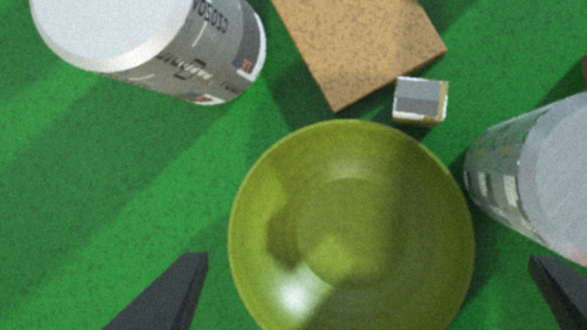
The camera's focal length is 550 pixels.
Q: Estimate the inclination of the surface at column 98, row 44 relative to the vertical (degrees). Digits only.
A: 90
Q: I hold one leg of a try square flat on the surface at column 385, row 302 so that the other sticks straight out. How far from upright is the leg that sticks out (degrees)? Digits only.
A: 36
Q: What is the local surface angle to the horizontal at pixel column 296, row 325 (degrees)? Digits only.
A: 54
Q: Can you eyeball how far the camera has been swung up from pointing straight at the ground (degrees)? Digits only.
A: 10
